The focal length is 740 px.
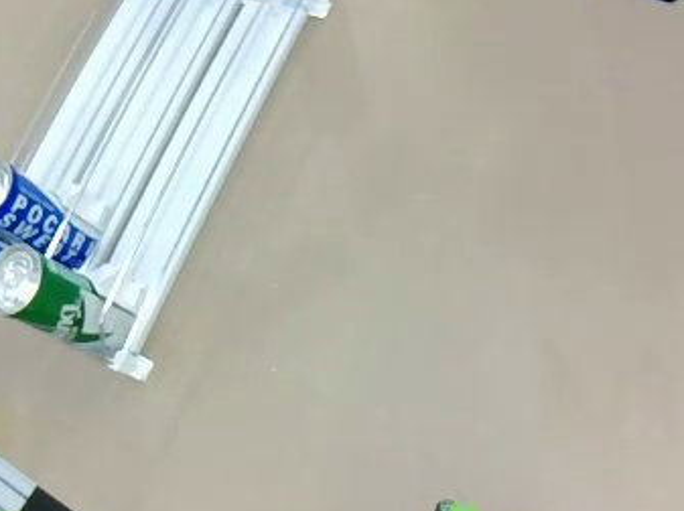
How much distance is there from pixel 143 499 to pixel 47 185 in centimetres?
31.6

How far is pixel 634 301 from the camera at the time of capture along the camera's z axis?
20.00 inches

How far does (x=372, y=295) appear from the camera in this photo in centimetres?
56.0

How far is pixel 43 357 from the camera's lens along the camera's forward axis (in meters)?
0.62

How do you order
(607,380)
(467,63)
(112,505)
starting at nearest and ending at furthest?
(607,380) → (112,505) → (467,63)

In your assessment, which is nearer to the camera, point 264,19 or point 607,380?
point 607,380

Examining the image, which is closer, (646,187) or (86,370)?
(646,187)

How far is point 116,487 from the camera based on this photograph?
1.842 ft

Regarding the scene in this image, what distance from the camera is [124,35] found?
0.71 meters

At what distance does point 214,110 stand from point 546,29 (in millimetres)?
299

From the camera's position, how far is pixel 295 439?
53.8cm

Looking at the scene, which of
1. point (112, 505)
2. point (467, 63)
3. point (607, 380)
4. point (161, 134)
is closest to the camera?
point (607, 380)

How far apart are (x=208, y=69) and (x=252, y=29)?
0.185ft

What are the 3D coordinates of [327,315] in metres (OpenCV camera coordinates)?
(-0.010, 0.045, 0.564)

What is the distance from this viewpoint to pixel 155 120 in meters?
0.66

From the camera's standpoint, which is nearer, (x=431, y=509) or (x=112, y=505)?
(x=431, y=509)

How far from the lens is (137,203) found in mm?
641

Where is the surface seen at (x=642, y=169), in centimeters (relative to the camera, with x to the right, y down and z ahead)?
(23.1, -6.7, 53.6)

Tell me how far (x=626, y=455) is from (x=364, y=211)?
27.0cm

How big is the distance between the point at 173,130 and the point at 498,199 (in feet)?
0.97

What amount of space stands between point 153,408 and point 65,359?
101 millimetres

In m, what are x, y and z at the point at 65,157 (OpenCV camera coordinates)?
(-0.264, -0.098, 0.677)

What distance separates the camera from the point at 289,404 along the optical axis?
548mm
